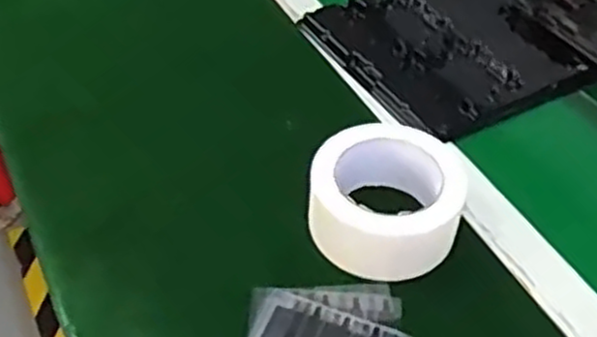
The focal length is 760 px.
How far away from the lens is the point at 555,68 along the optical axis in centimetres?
72.8

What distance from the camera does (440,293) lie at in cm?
55.0

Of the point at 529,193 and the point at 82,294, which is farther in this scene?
the point at 529,193

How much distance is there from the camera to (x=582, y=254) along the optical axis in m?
0.738

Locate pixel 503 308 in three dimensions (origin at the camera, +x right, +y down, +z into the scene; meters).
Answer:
(0.145, 0.099, 0.540)

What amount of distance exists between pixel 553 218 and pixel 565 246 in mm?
29

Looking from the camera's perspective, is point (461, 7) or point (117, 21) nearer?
point (461, 7)

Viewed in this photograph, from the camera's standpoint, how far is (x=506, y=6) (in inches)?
31.32

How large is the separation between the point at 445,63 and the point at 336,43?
0.108m

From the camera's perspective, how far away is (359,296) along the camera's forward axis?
0.544 m

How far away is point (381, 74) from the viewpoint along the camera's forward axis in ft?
2.357

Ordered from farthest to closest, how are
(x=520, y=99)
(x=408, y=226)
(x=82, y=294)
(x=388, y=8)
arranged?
(x=388, y=8), (x=520, y=99), (x=82, y=294), (x=408, y=226)

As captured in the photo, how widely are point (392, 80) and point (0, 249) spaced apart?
1.128 meters

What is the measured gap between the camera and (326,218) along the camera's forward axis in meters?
0.553

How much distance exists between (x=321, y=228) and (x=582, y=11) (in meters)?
0.419

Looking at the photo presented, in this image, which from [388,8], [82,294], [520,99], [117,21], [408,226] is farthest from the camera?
[117,21]

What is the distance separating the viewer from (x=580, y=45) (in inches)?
29.40

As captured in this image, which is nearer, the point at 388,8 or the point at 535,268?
the point at 535,268

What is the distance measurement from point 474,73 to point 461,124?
0.245ft

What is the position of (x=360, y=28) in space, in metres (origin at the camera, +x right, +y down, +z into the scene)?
(0.062, -0.140, 0.764)

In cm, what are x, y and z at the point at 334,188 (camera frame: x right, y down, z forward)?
(2.6, 1.4, 55.2)

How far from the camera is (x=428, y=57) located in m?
0.742

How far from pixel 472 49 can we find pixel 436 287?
0.969 feet
